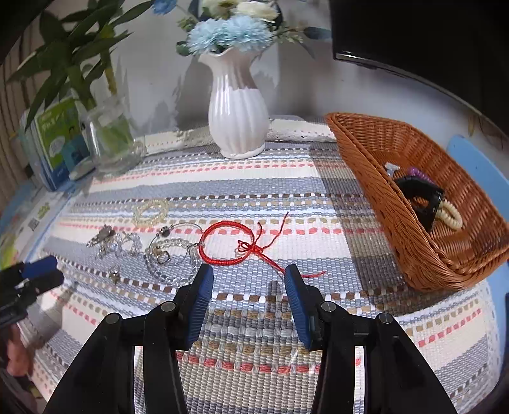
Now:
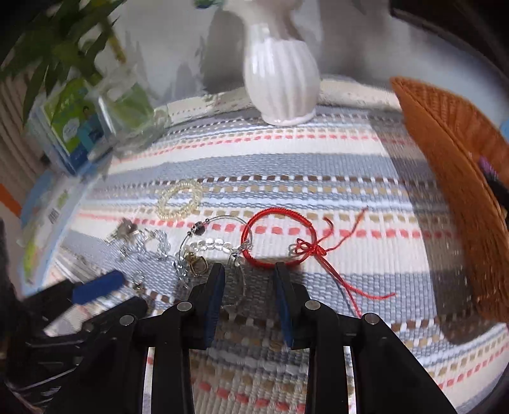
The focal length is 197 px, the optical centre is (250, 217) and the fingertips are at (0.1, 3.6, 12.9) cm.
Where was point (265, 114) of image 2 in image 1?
[223, 149]
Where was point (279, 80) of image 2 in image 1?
[234, 122]
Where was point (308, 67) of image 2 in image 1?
[258, 111]
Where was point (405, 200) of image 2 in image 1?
[329, 207]
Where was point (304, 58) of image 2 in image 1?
[255, 104]
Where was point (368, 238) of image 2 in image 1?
[293, 235]
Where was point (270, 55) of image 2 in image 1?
[228, 102]
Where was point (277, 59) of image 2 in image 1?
[233, 105]
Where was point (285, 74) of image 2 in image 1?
[238, 117]
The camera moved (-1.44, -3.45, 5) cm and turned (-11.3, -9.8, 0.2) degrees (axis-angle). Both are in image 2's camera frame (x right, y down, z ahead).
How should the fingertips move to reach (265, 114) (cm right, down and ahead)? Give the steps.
Match in image 1: (223, 149)
Lens distortion: too large to triangulate
Depth: about 22.4 cm
Right of the camera: about 1.9 cm
Down from the camera: about -13.1 cm
Offset = (right, down, depth) - fingertips = (1.9, -13.1, 22.4) - (0.1, 3.6, 12.9) = (1.8, -16.7, 9.5) cm
Is that point where the fingertips would close? no
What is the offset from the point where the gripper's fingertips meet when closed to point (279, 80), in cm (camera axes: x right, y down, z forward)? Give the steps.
Match in image 1: (234, 122)
Lens distortion: too large to triangulate
Depth: about 16.8 cm
Right of the camera: about 3.0 cm
Down from the camera: about -14.4 cm
Offset = (right, down, depth) - fingertips = (3.0, -14.4, 16.8) - (0.1, 3.6, 12.9) = (2.9, -18.0, 3.9) cm
Is that point where the fingertips would close? no
